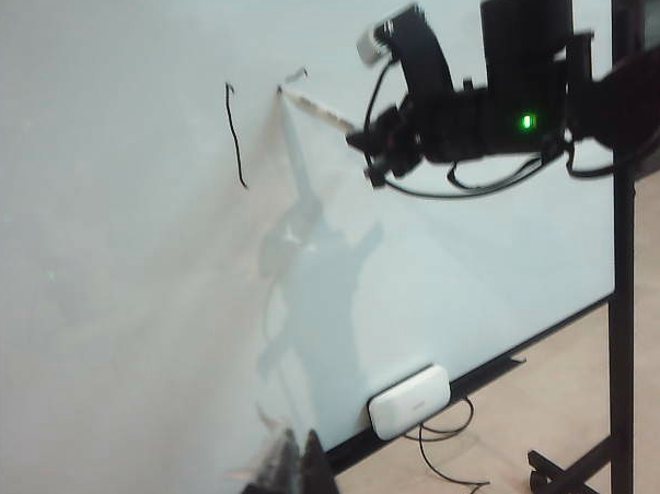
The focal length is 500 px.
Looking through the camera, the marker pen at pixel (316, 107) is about 56 centimetres away.
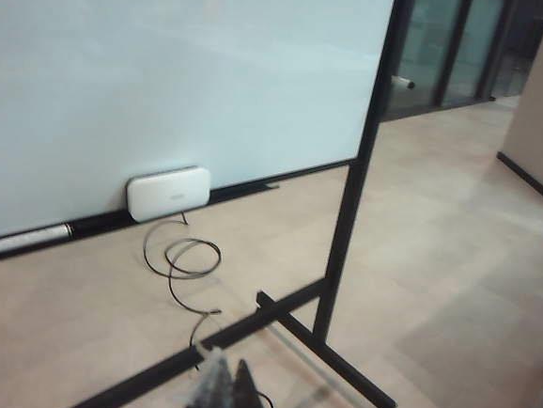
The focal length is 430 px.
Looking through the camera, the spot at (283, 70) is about 70 centimetres away.
